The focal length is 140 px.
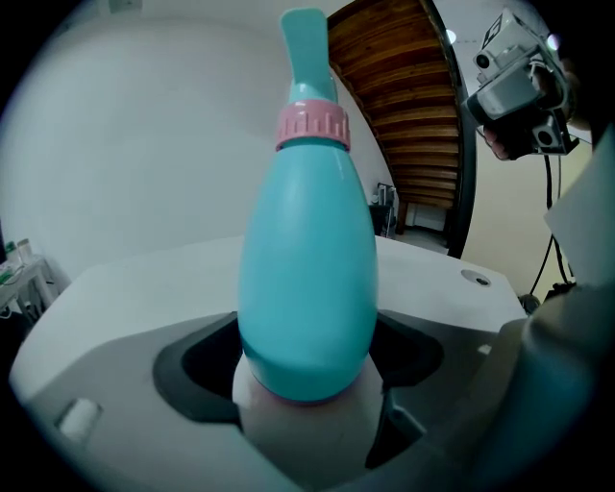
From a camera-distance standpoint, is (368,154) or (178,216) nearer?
(178,216)

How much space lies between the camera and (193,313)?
128mm

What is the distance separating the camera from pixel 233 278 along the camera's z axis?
202mm

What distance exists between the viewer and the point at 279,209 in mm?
61

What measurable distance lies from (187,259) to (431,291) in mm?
428

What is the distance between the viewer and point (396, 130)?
1.585 m

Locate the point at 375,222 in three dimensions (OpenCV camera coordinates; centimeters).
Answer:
(63.0, -20.5, 128.4)

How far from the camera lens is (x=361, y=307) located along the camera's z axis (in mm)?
62

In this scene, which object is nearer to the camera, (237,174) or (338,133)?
(338,133)

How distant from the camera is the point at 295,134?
62 millimetres

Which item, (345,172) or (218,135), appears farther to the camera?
(218,135)

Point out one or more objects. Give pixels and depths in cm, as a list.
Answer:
- pink collar (312,126): 6.0 cm
- bottle (308,280): 5.7 cm

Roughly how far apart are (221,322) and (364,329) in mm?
78

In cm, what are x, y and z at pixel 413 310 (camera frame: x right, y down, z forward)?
(12.4, 7.9, 14.0)

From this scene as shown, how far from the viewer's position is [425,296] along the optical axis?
0.158m

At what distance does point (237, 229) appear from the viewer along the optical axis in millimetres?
968

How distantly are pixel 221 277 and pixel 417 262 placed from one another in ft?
1.158

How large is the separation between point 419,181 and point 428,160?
1.577 feet
